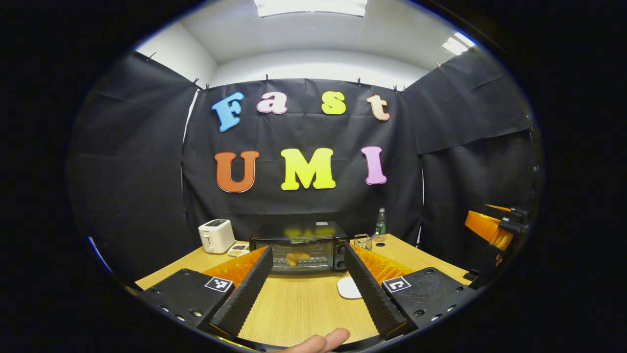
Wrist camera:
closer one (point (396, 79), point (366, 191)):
Point (366, 191).
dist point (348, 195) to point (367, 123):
61 cm.
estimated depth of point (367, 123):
101 cm.
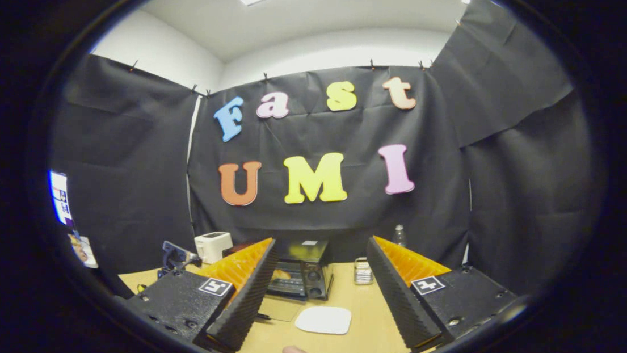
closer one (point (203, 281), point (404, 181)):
Point (203, 281).
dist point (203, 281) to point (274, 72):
178 cm.
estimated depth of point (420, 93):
95 cm.
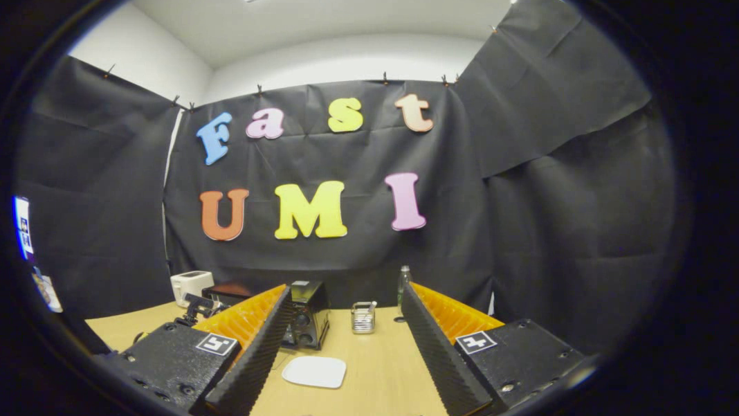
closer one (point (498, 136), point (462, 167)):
Point (498, 136).
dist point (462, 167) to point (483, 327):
112 cm.
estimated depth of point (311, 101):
122 cm.
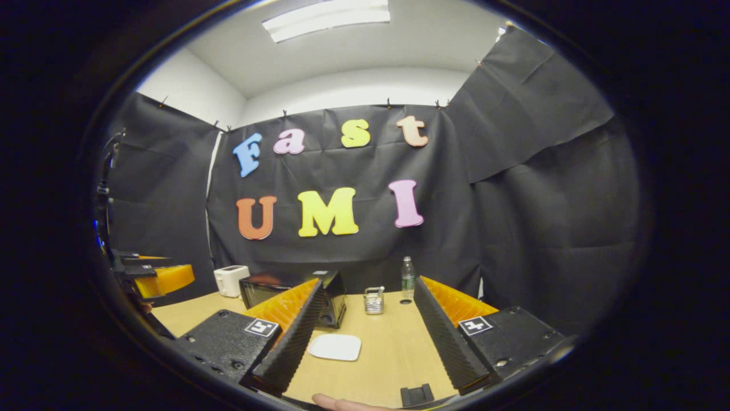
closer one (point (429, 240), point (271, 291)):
Point (271, 291).
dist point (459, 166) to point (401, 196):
45 cm.
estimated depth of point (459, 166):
105 cm.
